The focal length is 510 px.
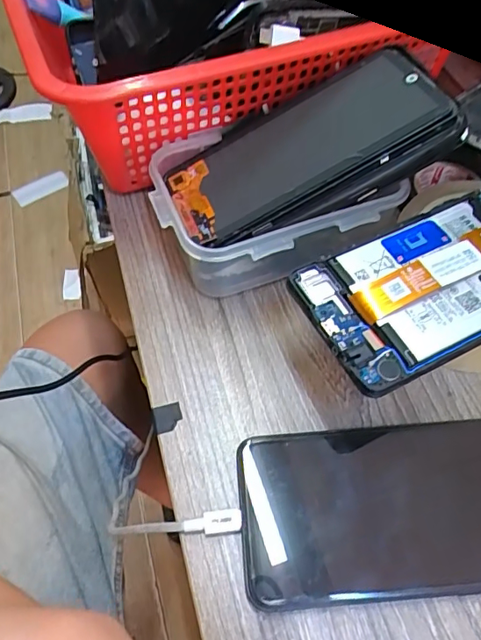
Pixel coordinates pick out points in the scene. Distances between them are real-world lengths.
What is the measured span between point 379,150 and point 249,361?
0.131 m

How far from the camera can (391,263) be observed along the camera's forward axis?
0.811 feet

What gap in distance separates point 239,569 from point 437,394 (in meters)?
0.136

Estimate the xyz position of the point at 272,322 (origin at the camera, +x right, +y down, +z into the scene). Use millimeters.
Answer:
(19, 1, 297)

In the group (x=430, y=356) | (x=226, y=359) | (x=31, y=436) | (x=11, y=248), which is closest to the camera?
(x=430, y=356)

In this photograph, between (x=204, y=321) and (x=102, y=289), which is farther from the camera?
(x=102, y=289)

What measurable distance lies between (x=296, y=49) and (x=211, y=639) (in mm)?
297

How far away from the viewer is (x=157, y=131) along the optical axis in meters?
0.309

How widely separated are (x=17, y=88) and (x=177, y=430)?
1.778 m

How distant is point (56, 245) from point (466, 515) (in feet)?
3.956

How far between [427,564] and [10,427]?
1.203 feet

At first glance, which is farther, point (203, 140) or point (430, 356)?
point (203, 140)

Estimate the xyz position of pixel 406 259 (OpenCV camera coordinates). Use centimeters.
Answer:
(8.2, -3.0, 24.9)

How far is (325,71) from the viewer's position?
30.8 centimetres

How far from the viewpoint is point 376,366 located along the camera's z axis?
0.219 metres

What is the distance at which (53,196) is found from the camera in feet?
4.314

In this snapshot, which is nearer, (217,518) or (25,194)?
(217,518)

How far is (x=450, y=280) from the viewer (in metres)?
0.240

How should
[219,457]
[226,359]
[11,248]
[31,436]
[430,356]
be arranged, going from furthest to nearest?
1. [11,248]
2. [31,436]
3. [226,359]
4. [219,457]
5. [430,356]

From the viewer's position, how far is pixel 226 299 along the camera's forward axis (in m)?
0.303

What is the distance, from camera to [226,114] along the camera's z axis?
1.011ft

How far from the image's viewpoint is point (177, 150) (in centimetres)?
30.9

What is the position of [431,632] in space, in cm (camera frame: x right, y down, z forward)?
(8.1, 13.3, 21.4)
